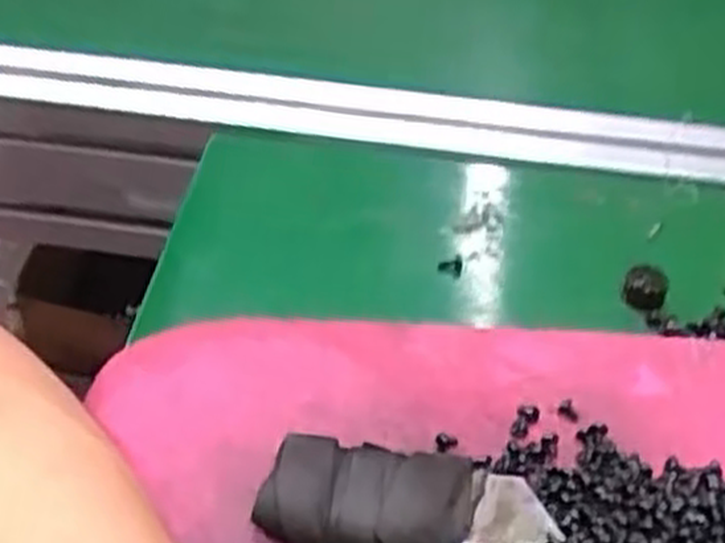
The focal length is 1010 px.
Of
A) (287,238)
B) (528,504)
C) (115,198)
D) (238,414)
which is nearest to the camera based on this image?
(528,504)

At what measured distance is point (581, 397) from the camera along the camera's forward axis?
30.3cm

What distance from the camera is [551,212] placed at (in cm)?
39.1

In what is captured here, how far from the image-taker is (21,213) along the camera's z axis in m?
0.472

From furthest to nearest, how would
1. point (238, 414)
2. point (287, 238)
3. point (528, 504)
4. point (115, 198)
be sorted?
point (115, 198) → point (287, 238) → point (238, 414) → point (528, 504)

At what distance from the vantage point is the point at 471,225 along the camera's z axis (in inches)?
14.87

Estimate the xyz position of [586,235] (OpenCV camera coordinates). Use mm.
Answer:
(83, -13, 377)

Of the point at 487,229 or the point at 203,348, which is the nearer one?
the point at 203,348

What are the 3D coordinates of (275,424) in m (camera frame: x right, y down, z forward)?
(-0.025, 0.044, 0.290)

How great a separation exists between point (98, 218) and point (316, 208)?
140 mm

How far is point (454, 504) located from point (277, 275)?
0.471 feet

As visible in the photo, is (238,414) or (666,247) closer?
(238,414)

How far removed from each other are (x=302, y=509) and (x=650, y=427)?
0.110m

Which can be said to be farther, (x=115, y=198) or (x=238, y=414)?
(x=115, y=198)

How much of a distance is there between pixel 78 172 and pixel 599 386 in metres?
0.258

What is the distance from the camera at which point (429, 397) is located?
0.299 meters

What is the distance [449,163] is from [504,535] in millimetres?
187

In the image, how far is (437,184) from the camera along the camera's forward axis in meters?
0.393

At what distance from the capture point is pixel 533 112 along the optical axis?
44.4 cm

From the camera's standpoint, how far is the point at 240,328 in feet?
1.039

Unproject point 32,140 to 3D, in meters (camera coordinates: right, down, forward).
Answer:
(-0.147, -0.058, 0.446)

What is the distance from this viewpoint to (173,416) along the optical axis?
0.290m
